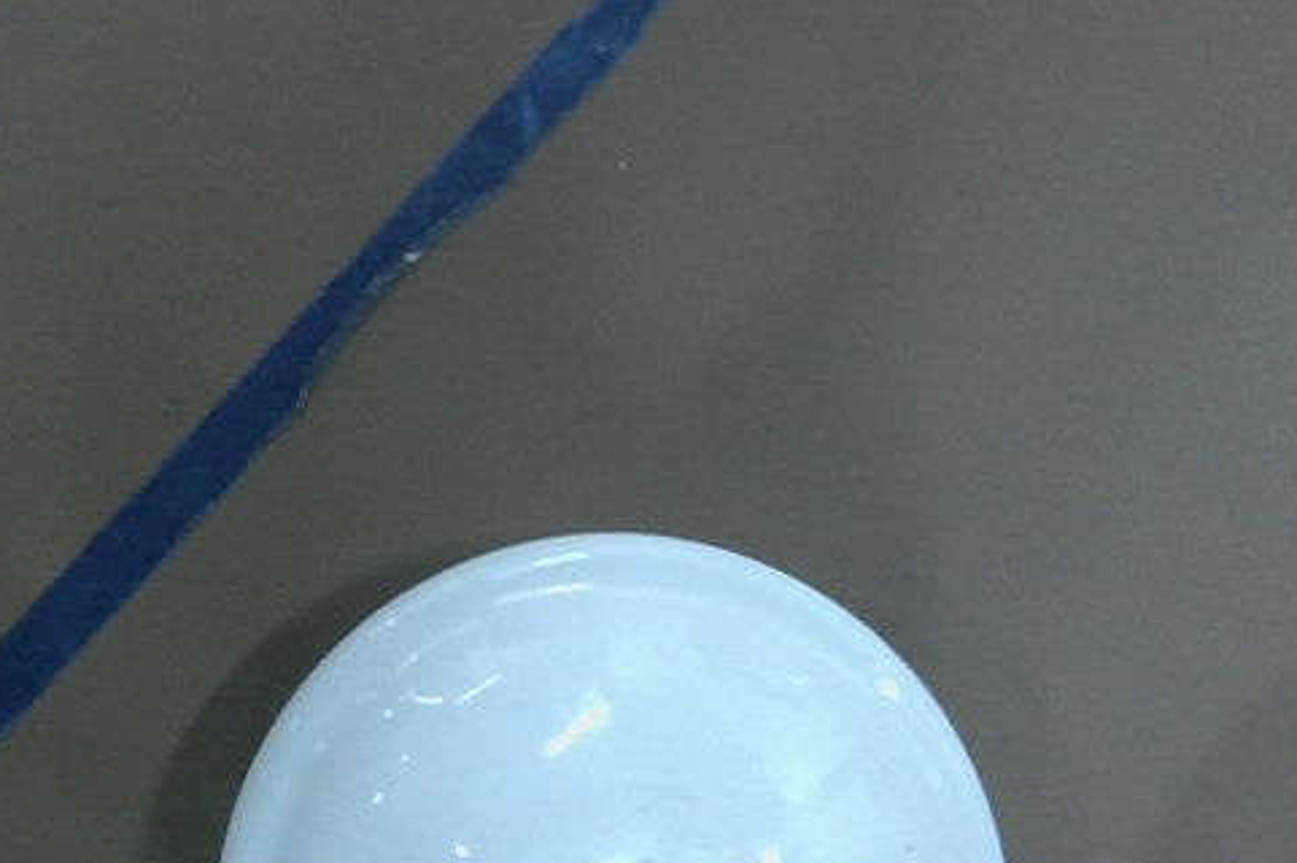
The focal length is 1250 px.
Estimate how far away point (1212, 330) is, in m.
0.19
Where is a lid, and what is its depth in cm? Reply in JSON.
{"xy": [616, 829], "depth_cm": 17.1}
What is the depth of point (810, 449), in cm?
18.5
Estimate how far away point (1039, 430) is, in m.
0.18
